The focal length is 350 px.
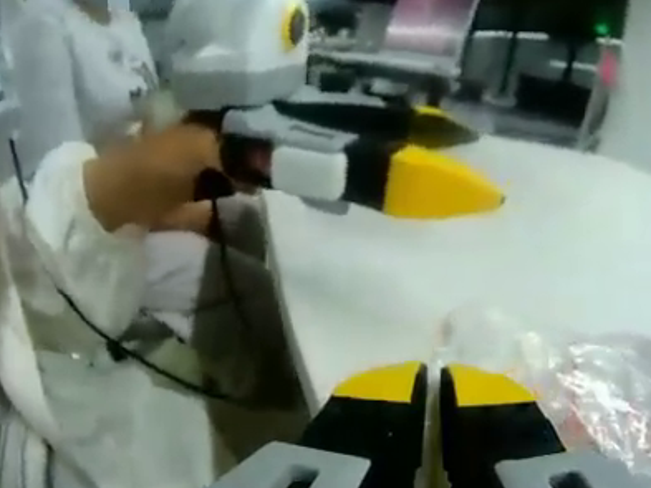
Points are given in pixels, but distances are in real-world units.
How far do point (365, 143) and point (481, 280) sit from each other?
4.77 inches

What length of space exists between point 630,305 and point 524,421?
0.636 ft

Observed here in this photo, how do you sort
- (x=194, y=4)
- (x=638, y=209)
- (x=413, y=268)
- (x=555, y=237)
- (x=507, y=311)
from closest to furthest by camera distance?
(x=194, y=4) → (x=507, y=311) → (x=413, y=268) → (x=555, y=237) → (x=638, y=209)

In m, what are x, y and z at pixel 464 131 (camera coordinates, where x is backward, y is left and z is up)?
(-0.219, -0.093, 0.077)

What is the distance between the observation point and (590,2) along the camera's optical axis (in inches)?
86.02

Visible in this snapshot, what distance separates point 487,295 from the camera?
190 millimetres

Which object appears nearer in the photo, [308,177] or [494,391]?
[494,391]

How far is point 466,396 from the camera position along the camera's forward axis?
0.084 meters

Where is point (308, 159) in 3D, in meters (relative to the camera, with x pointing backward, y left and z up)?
(-0.144, 0.008, 0.034)

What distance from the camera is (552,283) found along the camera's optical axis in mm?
202

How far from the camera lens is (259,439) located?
0.307 metres

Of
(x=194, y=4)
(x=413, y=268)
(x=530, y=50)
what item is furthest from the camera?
(x=530, y=50)

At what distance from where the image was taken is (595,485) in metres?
0.040

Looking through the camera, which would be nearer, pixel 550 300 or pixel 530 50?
pixel 550 300

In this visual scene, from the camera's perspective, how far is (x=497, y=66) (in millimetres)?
3563

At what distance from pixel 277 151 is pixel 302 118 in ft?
0.228

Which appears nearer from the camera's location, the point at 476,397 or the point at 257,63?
the point at 476,397

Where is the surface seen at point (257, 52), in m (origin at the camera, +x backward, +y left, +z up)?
(-0.153, 0.039, 0.091)

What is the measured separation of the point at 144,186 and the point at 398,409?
7.28 inches

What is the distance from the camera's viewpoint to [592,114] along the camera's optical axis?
2124mm

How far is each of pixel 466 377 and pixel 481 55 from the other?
4826 millimetres

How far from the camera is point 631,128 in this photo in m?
1.862

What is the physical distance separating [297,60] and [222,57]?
53mm
